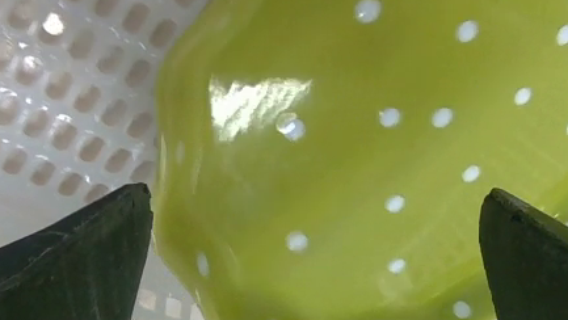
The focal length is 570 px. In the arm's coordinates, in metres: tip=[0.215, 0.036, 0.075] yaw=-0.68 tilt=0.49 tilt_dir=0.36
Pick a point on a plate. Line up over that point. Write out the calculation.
Plate: at (429, 57)
Where the gripper would land: (278, 140)
Offset right in the picture ≈ 0.052 m
Offset up in the picture ≈ 0.024 m
Picture right, in the arm's axes = (cos(yaw), sin(yaw)) = (cos(-0.68), sin(-0.68)) = (0.778, -0.629)
Picture up, in the arm's axes = (-sin(yaw), cos(yaw)) = (0.629, 0.778)
Move = offset right × picture right + offset up × picture up = 0.052 × (0.778, -0.629) + 0.024 × (0.629, 0.778) = (0.056, -0.014) m
Goal = tip + move = (0.215, 0.036) + (0.056, -0.014) = (0.271, 0.022) m
Distance to move = √(0.056² + (-0.014)²) = 0.058 m
Already lined up (within 0.02 m)? 0.058 ≥ 0.02, so no
